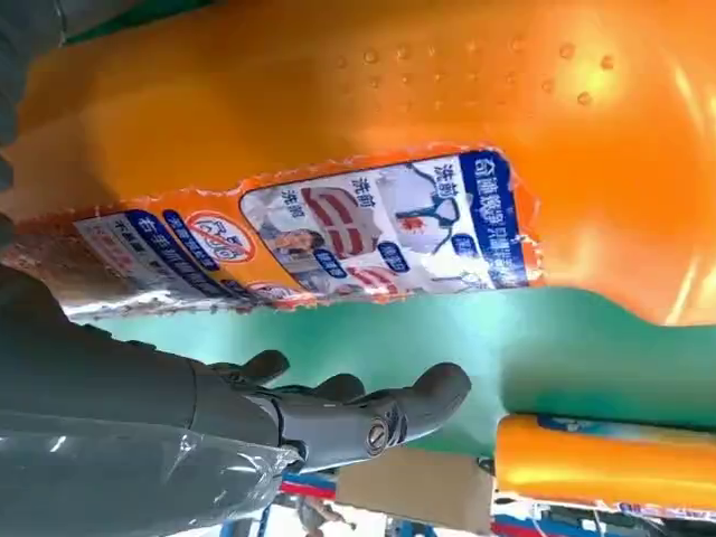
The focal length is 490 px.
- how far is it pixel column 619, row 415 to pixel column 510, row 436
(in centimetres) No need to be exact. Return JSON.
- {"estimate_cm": 9}
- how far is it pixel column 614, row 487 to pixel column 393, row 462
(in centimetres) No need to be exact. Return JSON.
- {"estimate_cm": 46}
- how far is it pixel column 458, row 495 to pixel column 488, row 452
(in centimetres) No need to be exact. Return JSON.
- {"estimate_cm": 10}
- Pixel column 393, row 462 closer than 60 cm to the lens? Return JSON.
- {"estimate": false}
